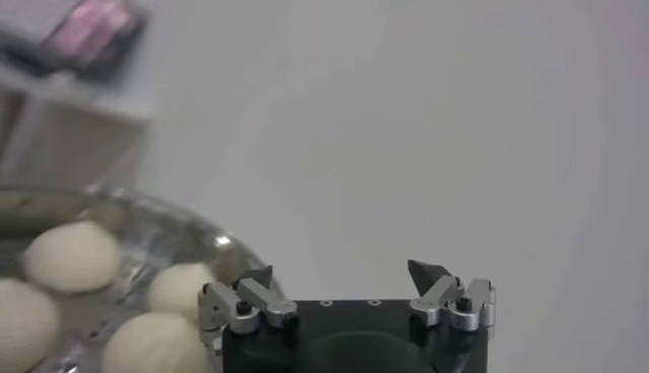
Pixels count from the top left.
**Where along the depth axis is the spot at x=122, y=300, counting from the camera? Report lengths in meters. Return JSON.**
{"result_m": 0.322}

**Kindly provide the distance between the spot at x=122, y=300 and the spot at x=437, y=81. Report lengths in meters. Return JSON.**
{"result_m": 0.526}

**need distance the spot at x=597, y=162 to the spot at x=156, y=205
Report lengths in meters. Return JSON.**
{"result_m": 0.557}

